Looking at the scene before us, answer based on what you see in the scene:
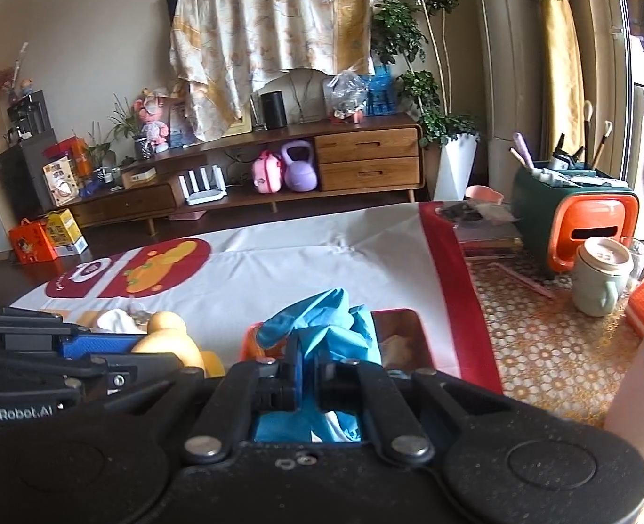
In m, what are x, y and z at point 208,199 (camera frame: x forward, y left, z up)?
(1.844, 0.621, 0.347)

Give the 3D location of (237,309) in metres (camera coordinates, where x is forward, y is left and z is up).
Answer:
(0.475, 0.117, -0.066)

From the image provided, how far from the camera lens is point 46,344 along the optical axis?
131 millimetres

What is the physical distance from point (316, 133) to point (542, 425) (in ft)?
5.328

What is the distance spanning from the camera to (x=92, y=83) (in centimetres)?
171.0

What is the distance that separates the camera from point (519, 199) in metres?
0.454

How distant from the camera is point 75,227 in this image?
73.40 inches

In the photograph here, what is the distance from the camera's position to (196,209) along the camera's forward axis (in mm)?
1813

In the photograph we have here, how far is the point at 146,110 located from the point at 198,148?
477mm

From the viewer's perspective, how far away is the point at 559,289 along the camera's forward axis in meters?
0.408

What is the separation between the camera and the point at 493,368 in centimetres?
31.4

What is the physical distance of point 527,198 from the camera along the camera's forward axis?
42.9 cm

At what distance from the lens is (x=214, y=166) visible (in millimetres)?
1840

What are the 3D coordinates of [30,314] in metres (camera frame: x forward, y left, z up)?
(0.144, 0.162, -0.029)

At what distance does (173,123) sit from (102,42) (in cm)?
80.5

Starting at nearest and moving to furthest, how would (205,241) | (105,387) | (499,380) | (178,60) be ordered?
1. (105,387)
2. (499,380)
3. (205,241)
4. (178,60)

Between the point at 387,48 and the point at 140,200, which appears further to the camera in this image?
the point at 140,200

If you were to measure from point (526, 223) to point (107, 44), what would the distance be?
7.792ft

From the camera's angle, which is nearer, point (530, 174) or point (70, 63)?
point (530, 174)

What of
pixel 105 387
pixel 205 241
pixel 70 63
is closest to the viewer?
pixel 105 387

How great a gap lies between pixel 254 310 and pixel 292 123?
63.43 inches

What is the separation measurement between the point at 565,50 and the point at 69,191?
2.848 meters
